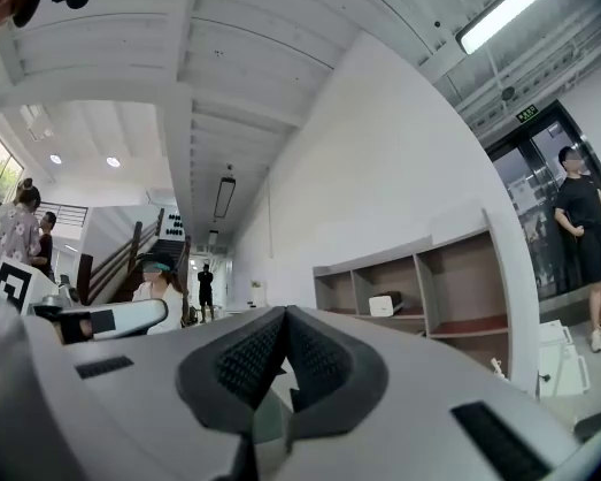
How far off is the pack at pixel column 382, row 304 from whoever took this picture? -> Somewhere near 613 mm.
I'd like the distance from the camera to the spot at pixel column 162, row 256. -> Roughly 999 mm from the viewpoint.
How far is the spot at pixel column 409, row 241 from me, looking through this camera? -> I'd say 692 mm.
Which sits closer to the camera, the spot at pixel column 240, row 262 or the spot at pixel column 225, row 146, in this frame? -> The spot at pixel column 225, row 146, I think.
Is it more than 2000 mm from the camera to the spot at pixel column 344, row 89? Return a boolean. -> False
